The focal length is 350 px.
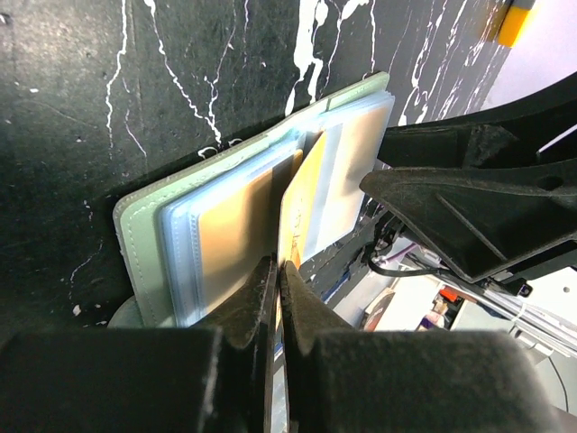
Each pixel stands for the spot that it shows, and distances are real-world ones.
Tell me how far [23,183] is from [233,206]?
59mm

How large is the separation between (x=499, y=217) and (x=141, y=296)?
0.166 meters

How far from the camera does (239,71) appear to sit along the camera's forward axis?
0.343 ft

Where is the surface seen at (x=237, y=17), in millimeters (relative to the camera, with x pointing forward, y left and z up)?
(94, 12, 54)

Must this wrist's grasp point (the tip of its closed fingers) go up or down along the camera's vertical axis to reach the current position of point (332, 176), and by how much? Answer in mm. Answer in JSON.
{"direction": "up", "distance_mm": 40}

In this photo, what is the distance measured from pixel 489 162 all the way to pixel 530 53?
0.468 metres

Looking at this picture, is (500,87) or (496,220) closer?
(496,220)

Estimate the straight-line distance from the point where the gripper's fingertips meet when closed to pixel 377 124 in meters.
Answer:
0.090

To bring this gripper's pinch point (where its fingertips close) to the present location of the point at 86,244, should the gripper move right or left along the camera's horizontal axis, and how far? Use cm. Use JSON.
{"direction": "left", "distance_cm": 5.0}

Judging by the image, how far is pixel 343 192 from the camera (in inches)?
7.61

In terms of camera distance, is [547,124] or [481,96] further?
[481,96]

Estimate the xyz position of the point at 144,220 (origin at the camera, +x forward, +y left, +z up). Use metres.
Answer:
(0.097, 0.038, 0.000)

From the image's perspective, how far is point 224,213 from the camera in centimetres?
11.6

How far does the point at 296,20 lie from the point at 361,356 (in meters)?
0.111

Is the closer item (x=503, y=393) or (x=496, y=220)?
(x=503, y=393)

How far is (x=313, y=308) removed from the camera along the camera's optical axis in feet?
0.292

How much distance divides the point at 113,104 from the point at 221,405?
69mm

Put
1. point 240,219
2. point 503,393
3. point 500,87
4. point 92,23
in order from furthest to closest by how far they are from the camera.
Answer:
point 500,87, point 240,219, point 92,23, point 503,393

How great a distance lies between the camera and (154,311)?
0.120m

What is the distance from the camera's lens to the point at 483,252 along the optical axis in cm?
18.7

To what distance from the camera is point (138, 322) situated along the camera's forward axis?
0.123 metres

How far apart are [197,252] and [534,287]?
15.68 inches

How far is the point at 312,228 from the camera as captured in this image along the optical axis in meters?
0.184

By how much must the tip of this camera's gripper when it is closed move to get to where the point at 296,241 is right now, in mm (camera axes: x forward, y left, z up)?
(13, -8, 9)

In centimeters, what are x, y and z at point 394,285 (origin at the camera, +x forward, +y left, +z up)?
(82.1, -26.1, -15.4)

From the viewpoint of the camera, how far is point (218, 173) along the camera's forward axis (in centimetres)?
11.3

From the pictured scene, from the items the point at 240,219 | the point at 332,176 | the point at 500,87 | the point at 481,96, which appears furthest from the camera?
the point at 500,87
